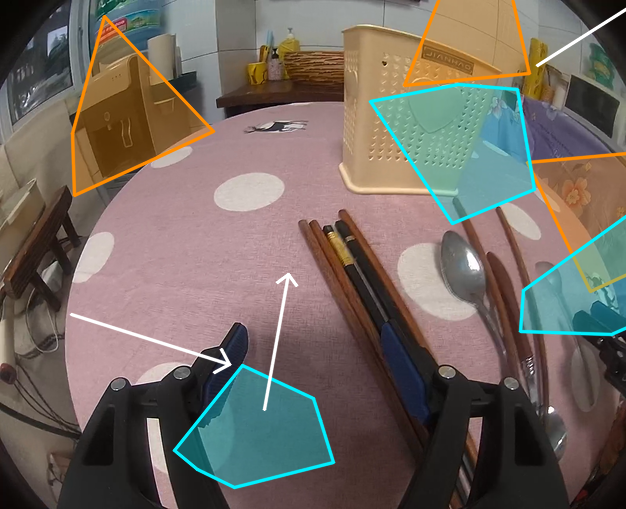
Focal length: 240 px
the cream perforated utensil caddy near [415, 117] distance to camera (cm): 15.9
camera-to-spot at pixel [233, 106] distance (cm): 70.7
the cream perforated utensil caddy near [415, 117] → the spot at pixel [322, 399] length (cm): 21.1
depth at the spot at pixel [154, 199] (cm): 21.8
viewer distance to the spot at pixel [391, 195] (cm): 21.8
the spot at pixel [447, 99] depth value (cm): 14.2
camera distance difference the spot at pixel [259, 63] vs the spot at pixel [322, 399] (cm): 63.0
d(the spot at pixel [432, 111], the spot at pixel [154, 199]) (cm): 28.8
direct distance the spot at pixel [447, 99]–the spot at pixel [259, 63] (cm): 98.2
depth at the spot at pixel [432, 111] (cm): 15.3
